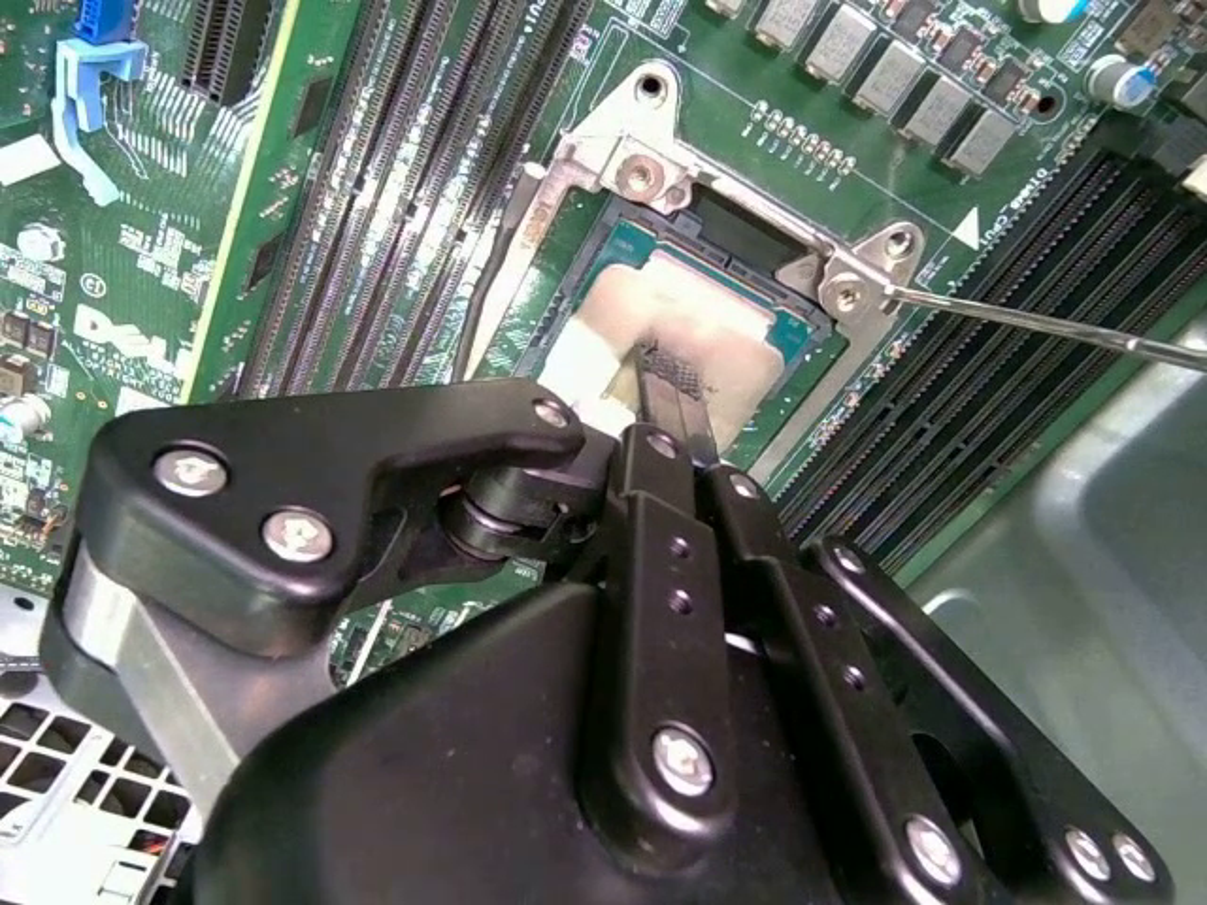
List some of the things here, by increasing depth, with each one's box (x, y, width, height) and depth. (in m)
thin metal rod: [888, 287, 319, 86]; 0.104 m
blue plastic clip: [51, 40, 96, 167]; 0.121 m
silver capacitor: [1086, 55, 72, 56]; 0.123 m
green motherboard: [0, 0, 1207, 681]; 0.143 m
perforated metal panel: [0, 588, 200, 317]; 0.224 m

